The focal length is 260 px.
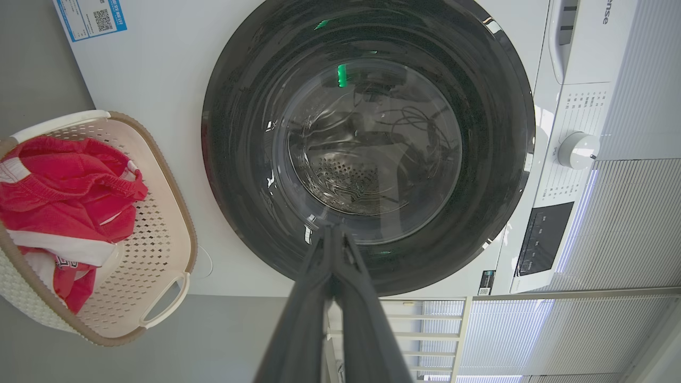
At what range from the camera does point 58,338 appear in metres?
0.345

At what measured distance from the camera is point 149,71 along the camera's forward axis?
372 mm

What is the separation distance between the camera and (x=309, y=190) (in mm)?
461

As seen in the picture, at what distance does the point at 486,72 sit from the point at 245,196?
1.212 feet

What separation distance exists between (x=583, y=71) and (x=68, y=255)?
2.207 feet

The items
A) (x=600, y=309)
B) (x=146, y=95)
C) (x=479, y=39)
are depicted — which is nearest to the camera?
(x=479, y=39)

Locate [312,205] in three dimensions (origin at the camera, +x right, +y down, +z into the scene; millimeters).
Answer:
(-51, 35, 470)

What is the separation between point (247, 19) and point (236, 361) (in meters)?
0.964

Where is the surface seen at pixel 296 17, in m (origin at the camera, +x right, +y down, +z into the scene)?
(-0.052, -0.198, 0.300)

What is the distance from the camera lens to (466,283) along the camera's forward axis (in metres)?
0.479

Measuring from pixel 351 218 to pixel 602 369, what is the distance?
2.565m

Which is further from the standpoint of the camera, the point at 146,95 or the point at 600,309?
the point at 600,309

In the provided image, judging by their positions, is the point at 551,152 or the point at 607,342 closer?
the point at 551,152

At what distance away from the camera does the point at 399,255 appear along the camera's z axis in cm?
42.8

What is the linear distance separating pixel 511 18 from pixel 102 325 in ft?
2.153

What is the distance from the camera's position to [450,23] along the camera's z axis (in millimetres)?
291

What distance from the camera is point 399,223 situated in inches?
17.12

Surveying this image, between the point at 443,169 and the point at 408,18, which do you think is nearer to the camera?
the point at 408,18

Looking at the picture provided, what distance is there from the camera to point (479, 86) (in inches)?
12.60

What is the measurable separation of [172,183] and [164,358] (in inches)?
15.86

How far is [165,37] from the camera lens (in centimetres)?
35.0

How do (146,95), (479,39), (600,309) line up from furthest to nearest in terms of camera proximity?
(600,309) > (146,95) > (479,39)

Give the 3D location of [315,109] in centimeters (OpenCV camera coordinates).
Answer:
(-4.0, -11.9, 40.7)
